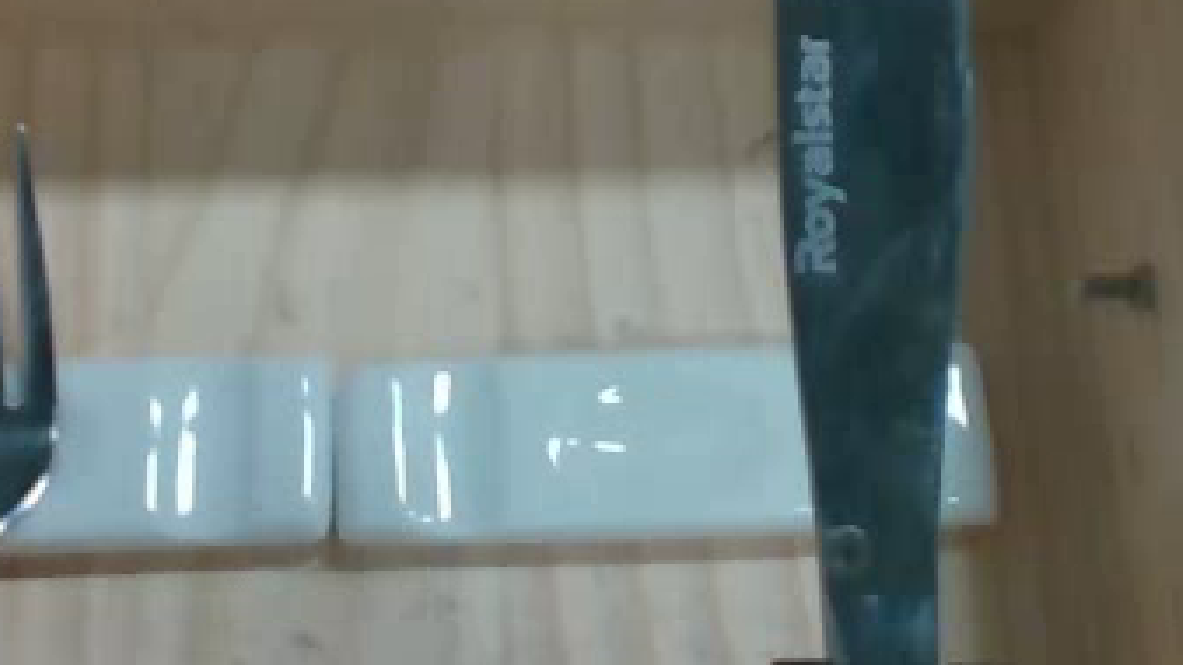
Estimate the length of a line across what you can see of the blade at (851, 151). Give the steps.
Physical size ≈ 1.5 cm
Edges: (780, 153), (966, 148)
Size in the image = √((966 − 780)² + (153 − 148)²) = 186 px
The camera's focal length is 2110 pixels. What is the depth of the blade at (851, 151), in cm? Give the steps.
Distance = focal length × physical size / size in the image = 2110 × 1.5 / 186 = 17.0 cm
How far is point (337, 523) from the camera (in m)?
0.36
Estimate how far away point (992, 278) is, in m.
0.39
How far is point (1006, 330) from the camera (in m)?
0.38
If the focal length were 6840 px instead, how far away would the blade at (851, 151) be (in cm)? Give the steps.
Distance = focal length × physical size / size in the image = 6840 × 1.5 / 186 = 55.2 cm
